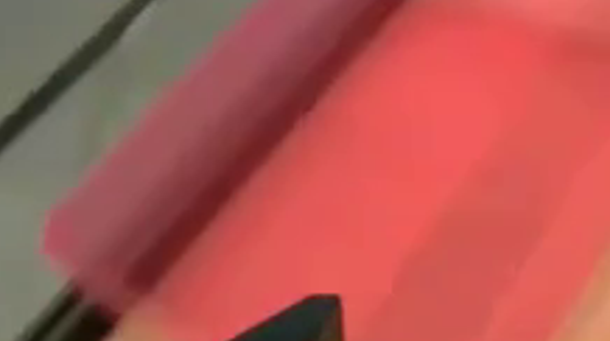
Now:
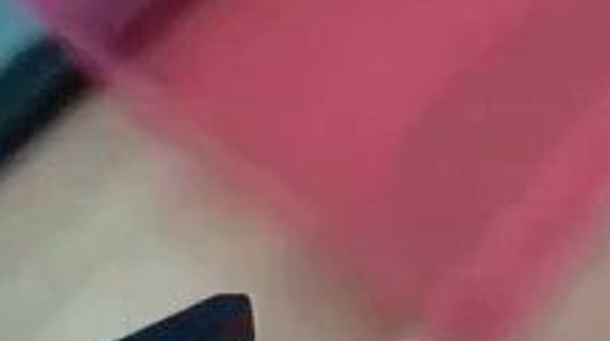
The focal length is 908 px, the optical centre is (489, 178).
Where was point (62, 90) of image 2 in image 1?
[101, 324]
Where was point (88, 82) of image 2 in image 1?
[113, 315]
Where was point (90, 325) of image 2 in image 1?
out of view
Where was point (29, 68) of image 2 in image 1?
[73, 310]
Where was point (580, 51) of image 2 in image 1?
[514, 219]
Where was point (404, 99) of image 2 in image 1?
[372, 284]
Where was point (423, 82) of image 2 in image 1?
[387, 267]
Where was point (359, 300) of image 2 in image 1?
out of view
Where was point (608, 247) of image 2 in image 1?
out of view
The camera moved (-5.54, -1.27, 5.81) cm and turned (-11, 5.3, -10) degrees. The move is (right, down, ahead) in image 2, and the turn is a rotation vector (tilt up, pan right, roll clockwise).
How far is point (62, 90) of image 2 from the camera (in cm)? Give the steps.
In image 1: (101, 324)
Lens distortion: small
With the camera's turn undone = (101, 324) rotated by (11, -5.3, 10) degrees = (-5, 72)
Disparity in x = -5 - 62 = -67 px
Pixels from centre = -5 - 489 = -494 px
Depth = (focal length * move right - pixels from centre * move ahead) / disparity = (908 * (-5.54) - (-494) * 5.81) / (-67) = (-5030.32 - (-2870.14)) / (-67) = -2160.18 / (-67) = 32.2 cm
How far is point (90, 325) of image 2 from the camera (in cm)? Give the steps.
In image 1: out of view, so can't triangulate
Estimated depth ≈ 28.3 cm
